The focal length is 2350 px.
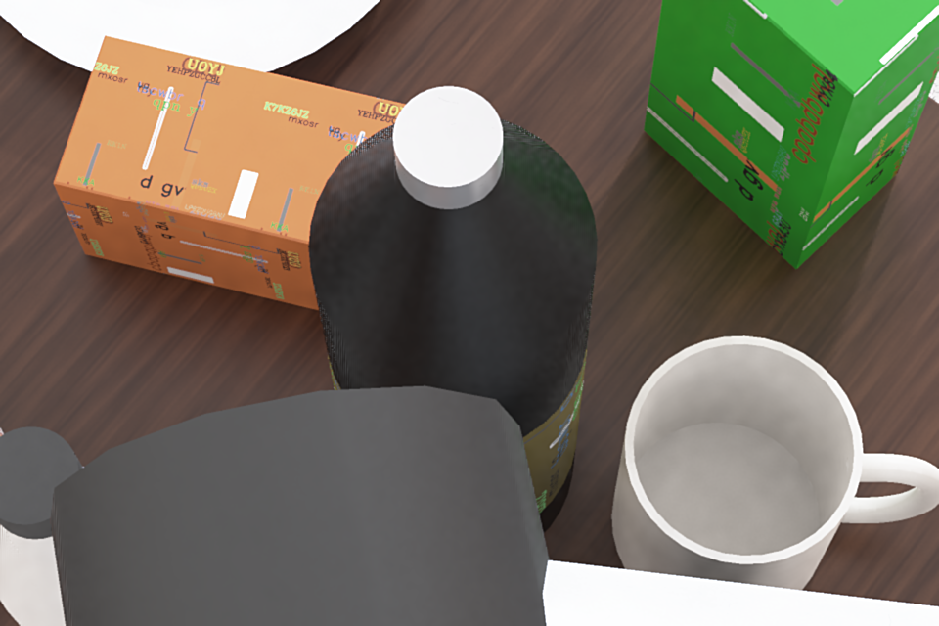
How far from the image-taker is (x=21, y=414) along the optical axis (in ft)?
3.09

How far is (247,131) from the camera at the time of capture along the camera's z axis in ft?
2.96

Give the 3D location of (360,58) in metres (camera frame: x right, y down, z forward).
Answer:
(-0.046, -0.108, 0.995)

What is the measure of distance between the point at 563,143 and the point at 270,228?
0.15 meters

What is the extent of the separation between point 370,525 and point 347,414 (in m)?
0.03

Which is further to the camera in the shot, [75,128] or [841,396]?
[75,128]

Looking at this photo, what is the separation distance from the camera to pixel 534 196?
2.231ft

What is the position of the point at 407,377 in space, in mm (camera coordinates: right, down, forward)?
(-19, 19, 704)

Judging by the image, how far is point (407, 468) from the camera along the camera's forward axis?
1.615 feet

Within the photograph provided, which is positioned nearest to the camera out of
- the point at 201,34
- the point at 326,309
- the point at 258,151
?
the point at 326,309

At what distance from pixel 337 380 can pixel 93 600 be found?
11.17 inches

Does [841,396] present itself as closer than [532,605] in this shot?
No

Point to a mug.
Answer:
[748, 468]

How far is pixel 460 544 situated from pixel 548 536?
43.5 cm

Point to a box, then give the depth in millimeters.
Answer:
[207,166], 896 millimeters

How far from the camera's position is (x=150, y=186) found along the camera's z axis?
0.89 m

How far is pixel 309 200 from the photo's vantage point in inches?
35.08

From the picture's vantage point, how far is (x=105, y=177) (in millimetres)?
895

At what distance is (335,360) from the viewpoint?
755mm
